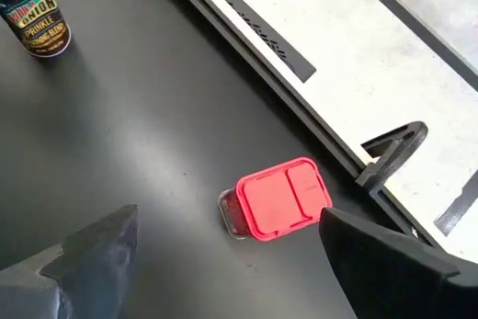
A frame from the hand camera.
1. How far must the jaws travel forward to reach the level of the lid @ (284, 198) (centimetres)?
9.5 cm
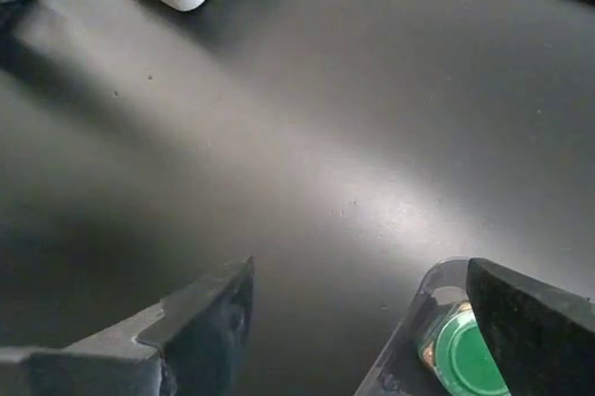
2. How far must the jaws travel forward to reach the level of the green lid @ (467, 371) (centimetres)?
3.4 cm
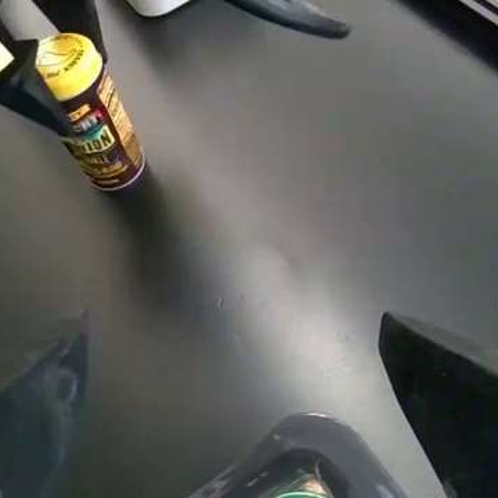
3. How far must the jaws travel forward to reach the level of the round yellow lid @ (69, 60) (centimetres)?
18.6 cm
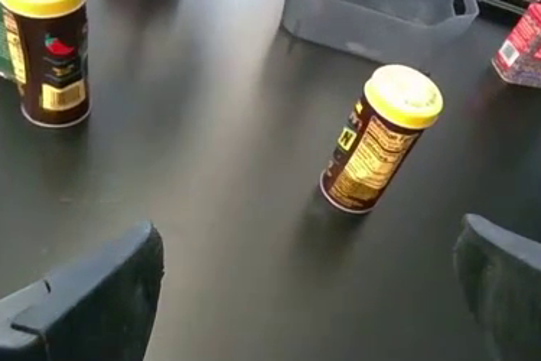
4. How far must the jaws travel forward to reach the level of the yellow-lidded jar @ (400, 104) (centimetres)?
21.0 cm
